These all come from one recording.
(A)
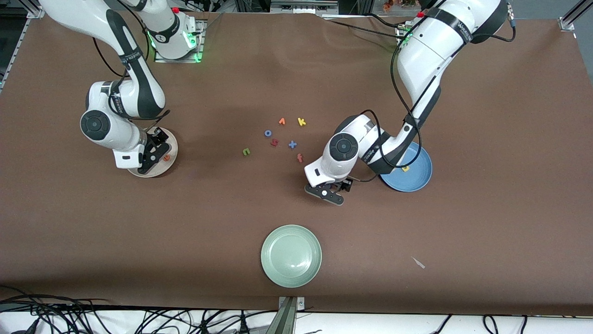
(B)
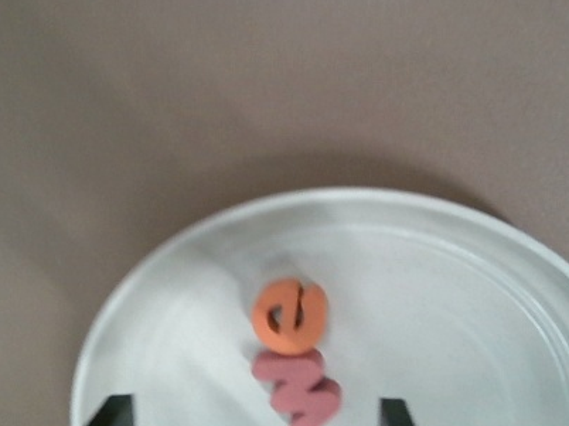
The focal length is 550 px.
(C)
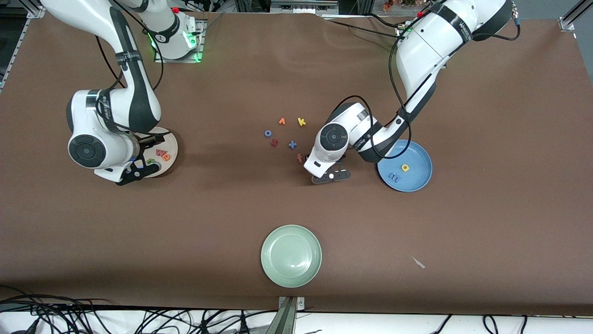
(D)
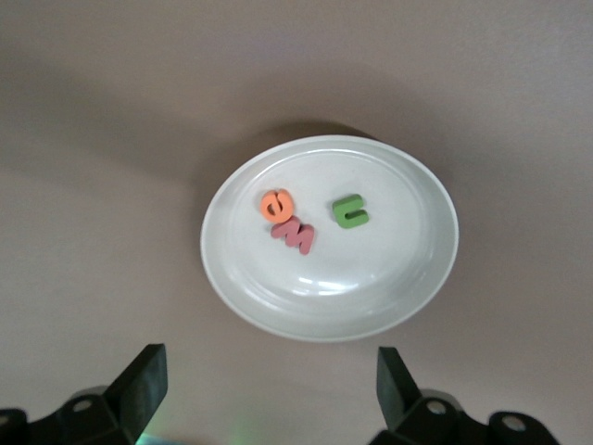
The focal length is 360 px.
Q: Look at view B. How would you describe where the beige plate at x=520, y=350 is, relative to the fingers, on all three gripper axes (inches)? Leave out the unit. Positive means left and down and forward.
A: [-3.4, -0.6, 0.8]
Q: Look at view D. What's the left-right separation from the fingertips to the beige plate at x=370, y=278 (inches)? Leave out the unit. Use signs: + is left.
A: -3.0
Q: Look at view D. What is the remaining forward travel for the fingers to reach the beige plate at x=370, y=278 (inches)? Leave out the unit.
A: 6.1
